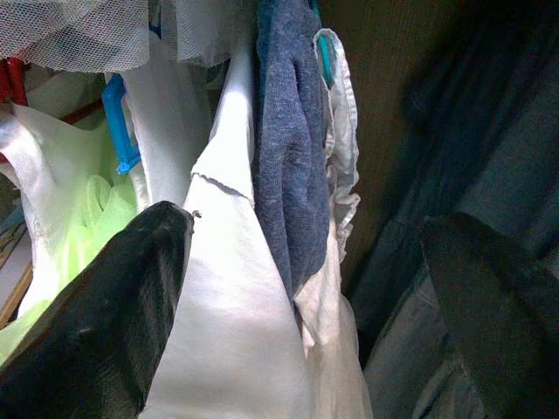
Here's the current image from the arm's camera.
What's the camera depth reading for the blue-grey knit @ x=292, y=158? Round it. 6 inches
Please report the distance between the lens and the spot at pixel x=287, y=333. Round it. 6 inches
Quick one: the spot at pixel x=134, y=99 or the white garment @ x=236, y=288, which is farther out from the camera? the spot at pixel x=134, y=99
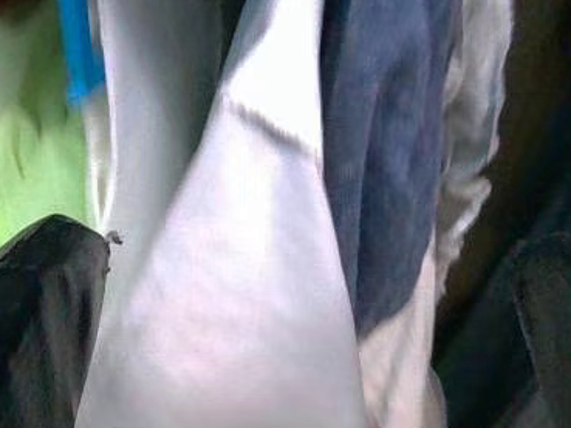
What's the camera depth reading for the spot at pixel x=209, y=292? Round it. 5 inches
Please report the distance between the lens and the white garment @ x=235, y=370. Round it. 5 inches
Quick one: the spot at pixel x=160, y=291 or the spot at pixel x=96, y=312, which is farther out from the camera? the spot at pixel x=160, y=291
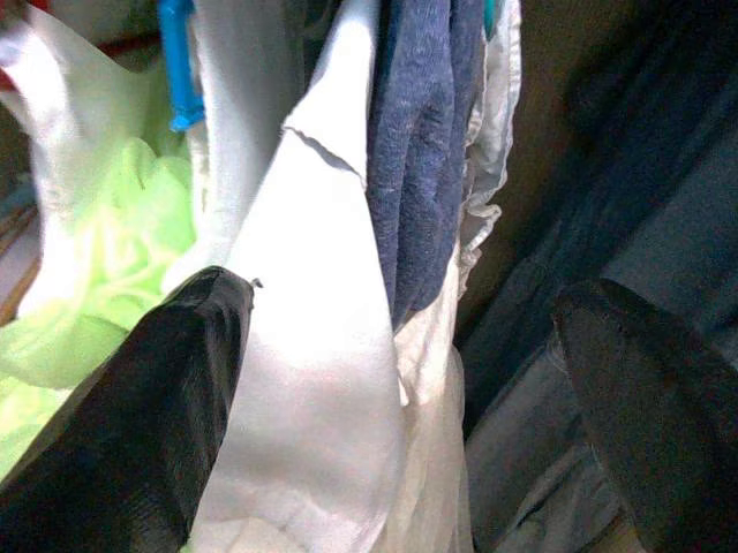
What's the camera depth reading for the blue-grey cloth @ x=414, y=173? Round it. 5 inches
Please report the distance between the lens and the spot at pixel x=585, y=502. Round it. 13 inches
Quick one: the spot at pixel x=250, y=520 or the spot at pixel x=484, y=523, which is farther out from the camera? the spot at pixel x=484, y=523
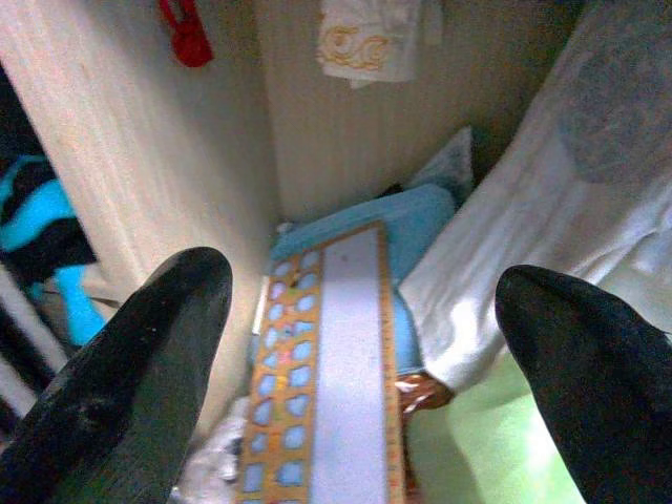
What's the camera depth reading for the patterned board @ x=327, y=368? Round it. 20 inches
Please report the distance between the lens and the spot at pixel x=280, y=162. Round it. 26 inches
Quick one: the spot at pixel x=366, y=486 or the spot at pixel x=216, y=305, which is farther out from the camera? the spot at pixel x=366, y=486
